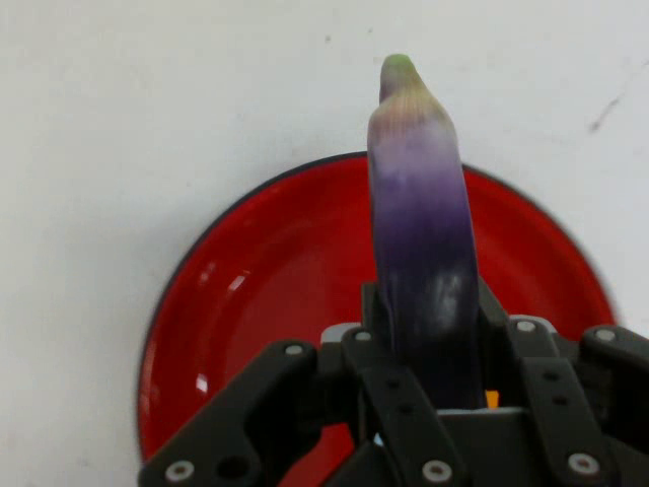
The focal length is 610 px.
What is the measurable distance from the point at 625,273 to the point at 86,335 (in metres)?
0.292

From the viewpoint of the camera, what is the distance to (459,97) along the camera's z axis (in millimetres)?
340

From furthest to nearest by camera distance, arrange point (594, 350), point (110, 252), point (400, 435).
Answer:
point (110, 252)
point (594, 350)
point (400, 435)

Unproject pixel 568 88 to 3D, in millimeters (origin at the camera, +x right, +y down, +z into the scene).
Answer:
(131, -83, 333)

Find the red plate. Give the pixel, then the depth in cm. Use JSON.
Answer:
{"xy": [273, 294], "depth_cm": 33.3}

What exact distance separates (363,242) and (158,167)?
0.128 metres

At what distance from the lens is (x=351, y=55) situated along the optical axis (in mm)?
352

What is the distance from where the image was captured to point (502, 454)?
0.347ft

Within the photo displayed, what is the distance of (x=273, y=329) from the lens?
330 mm

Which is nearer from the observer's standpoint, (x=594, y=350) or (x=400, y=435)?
(x=400, y=435)

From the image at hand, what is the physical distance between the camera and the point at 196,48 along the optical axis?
365mm

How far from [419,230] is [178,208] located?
0.226 metres

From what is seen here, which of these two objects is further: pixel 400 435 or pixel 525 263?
pixel 525 263

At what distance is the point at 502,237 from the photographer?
315mm

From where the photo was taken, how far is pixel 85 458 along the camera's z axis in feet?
1.110

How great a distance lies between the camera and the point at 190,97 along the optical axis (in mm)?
361

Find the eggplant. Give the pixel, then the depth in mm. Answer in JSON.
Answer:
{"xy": [423, 263], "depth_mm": 154}

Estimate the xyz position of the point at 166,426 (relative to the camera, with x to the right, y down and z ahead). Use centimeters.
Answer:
(-8.3, 9.6, 32.3)

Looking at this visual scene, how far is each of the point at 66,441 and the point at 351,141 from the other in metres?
0.229
